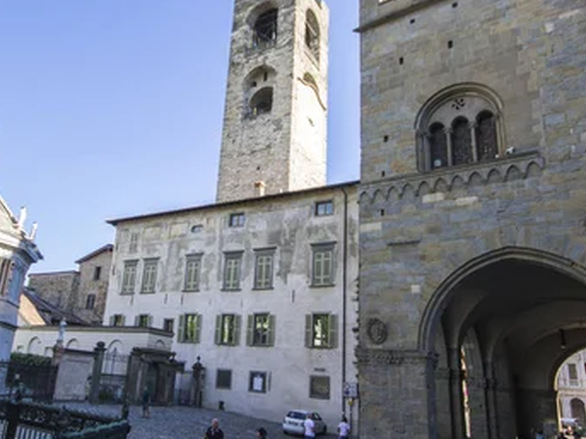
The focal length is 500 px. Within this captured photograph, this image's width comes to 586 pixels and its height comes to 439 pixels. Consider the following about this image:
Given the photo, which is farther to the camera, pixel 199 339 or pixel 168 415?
pixel 199 339

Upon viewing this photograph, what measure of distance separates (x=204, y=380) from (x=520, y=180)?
775 inches

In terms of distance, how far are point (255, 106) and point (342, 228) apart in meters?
19.3

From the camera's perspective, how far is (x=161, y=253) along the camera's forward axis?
102ft

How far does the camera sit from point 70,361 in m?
21.5

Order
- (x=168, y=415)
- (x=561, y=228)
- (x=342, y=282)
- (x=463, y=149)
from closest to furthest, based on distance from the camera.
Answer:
(x=561, y=228), (x=463, y=149), (x=168, y=415), (x=342, y=282)

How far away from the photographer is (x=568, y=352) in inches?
1069

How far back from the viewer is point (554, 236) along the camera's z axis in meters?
13.5

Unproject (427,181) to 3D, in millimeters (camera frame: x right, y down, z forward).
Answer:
(3867, -1108, 15584)

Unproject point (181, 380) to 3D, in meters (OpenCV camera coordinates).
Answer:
(-6.31, 9.03, 27.24)

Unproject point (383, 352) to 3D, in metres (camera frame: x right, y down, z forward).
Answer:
(2.47, 3.79, 14.69)

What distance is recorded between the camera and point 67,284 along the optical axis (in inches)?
1678

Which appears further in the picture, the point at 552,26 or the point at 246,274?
the point at 246,274

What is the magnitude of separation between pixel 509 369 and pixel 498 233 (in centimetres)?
1536

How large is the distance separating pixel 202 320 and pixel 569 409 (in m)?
41.5

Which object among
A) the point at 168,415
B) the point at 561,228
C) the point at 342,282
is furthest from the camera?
the point at 342,282

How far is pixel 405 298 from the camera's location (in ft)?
49.1

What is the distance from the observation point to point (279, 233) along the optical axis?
28066 millimetres

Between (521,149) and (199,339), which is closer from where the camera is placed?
(521,149)

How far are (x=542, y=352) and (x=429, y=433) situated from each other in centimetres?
1648

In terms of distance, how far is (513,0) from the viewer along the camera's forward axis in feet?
53.1

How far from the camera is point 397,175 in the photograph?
16.2 meters

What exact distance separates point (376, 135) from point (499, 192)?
14.1ft
